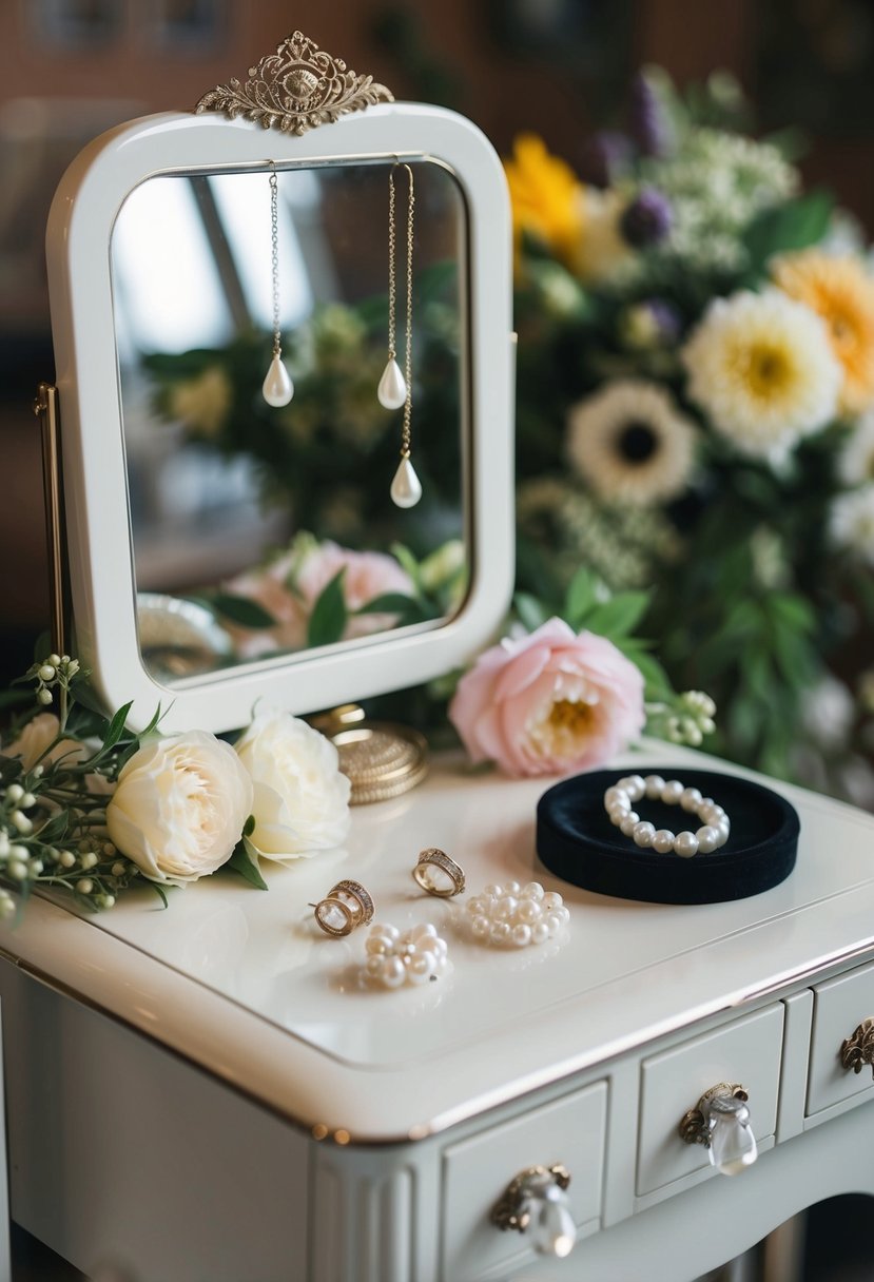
Is the earring chain at [409, 321] in excess of 200 centimeters from the lens?
=> no
Along the viewing direction, how far away is the black velvet jewelry tray at [649, 871]?
=> 103.6 centimeters
Roughly how much farther back than the spot at [175, 1004] is the spot at [486, 198]?
=> 20.0 centimeters
Camera-to-gold mirror stand rod at [54, 509] range?
=> 103.6 centimeters
Tell me the distance from the viewpoint to the pearl drop earring at [392, 372].
=> 113.3 centimeters
What's the range from the camera to the spot at [268, 154]?
=> 105.8 centimeters
How far is the spot at [167, 887] from where the picture was taken?
=> 103.2 centimeters
